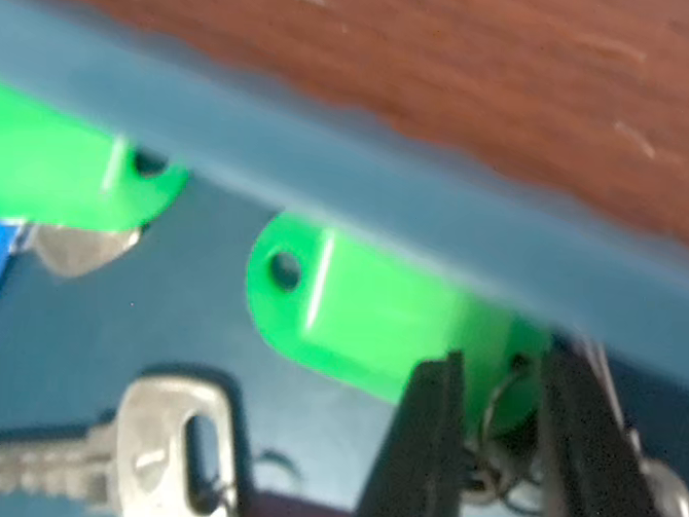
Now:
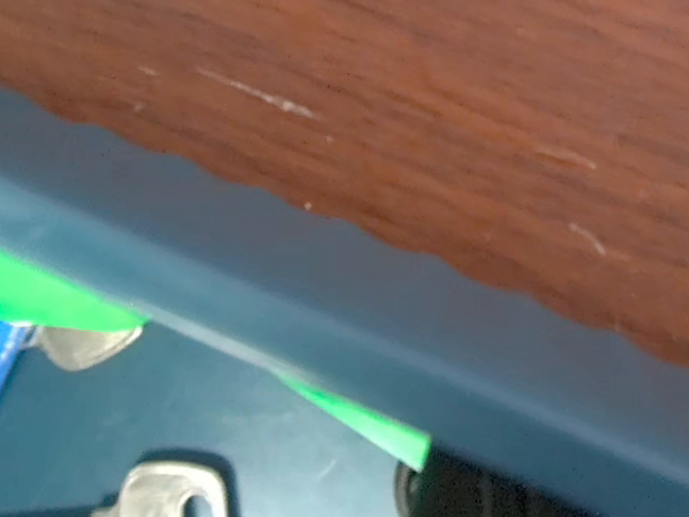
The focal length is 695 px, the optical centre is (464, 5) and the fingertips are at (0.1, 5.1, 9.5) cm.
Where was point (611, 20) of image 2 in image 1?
out of view
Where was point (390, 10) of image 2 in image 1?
out of view
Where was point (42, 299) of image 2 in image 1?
[33, 193]
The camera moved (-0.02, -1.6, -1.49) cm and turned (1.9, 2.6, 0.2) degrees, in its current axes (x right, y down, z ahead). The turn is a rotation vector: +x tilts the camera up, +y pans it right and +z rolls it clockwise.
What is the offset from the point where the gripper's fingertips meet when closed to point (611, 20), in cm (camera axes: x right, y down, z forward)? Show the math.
Match in image 1: out of view, so can't triangulate
Estimated depth ≈ 12.7 cm
Right of the camera = (x − centre x) × depth ÷ focal length = (611 − 464) × 12.7 ÷ 695 = 2.7 cm
Down from the camera = (y − centre y) × depth ÷ focal length = (20 − 5) × 12.7 ÷ 695 = 0.3 cm
From the fingertips = (right, down, depth) − fingertips = (2.7, 0.3, 12.7) − (0.1, 5.1, 9.5) = (2.6, -4.8, 3.2) cm
If I closed now, would that point be between the fingertips? no
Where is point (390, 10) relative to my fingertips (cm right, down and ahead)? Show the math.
Match in image 1: out of view, so can't triangulate
Estimated depth ≈ 13.1 cm
Right of the camera = (x − centre x) × depth ÷ focal length = (390 − 464) × 13.1 ÷ 695 = -1.4 cm
Down from the camera = (y − centre y) × depth ÷ focal length = (10 − 5) × 13.1 ÷ 695 = 0.1 cm
From the fingertips = (right, down, depth) − fingertips = (-1.4, 0.1, 13.1) − (0.1, 5.1, 9.5) = (-1.5, -5.0, 3.6) cm
If I closed now, would that point be between the fingertips? no
